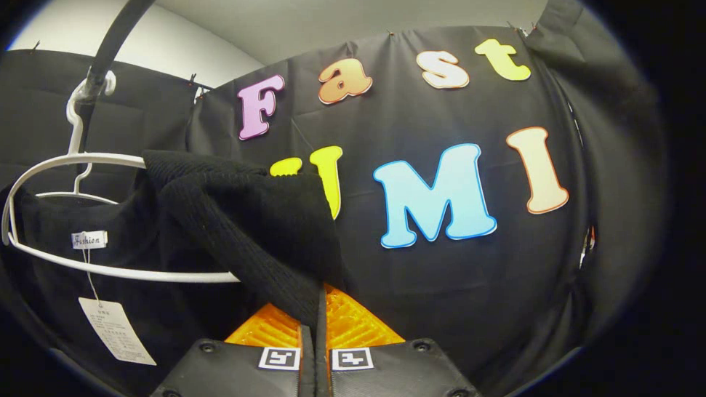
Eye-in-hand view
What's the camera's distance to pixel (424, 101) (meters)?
0.717 meters
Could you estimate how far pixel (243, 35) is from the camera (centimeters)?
156.9 centimeters
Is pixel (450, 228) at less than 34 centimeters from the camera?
no
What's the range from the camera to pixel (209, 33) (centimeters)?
140.6 centimeters
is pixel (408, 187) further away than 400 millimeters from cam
yes
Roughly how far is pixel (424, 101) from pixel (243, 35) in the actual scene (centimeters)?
211.4 centimeters
